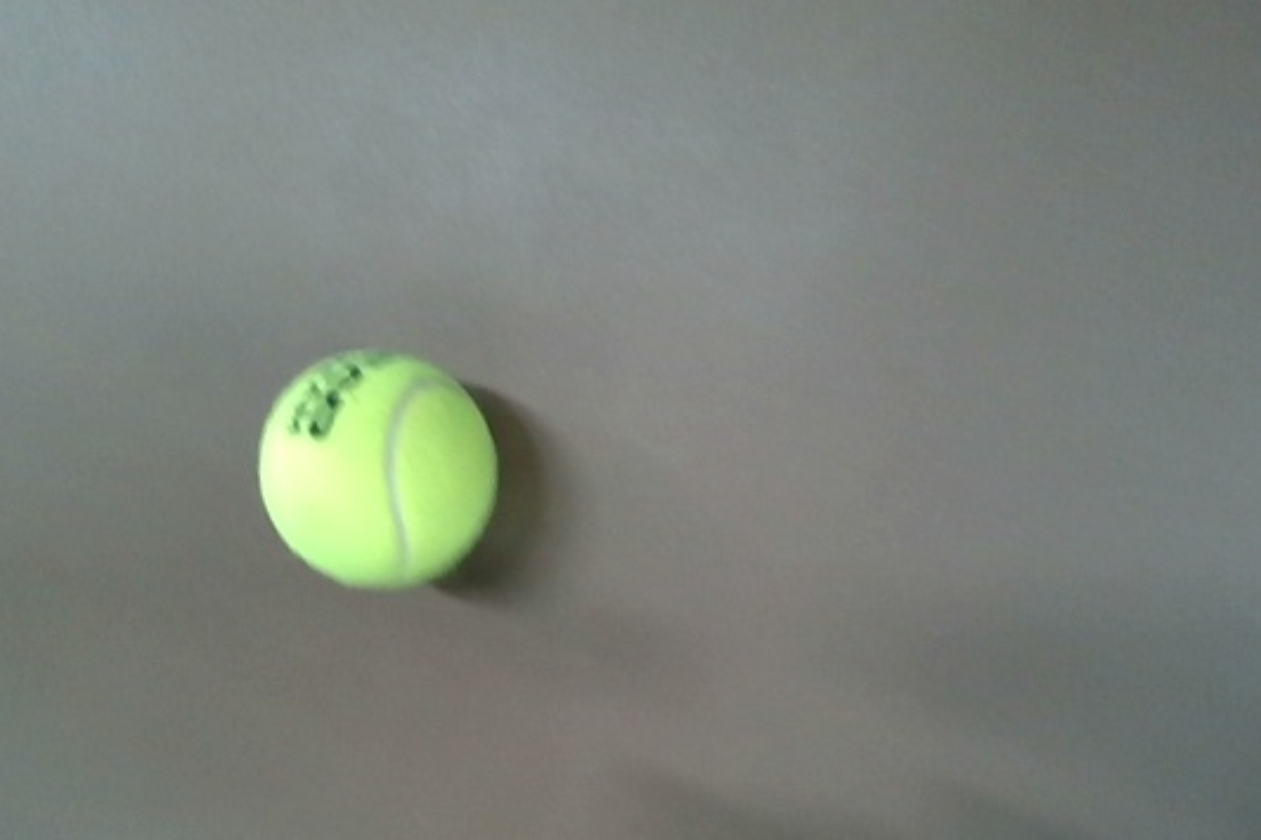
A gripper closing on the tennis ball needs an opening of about 63mm.
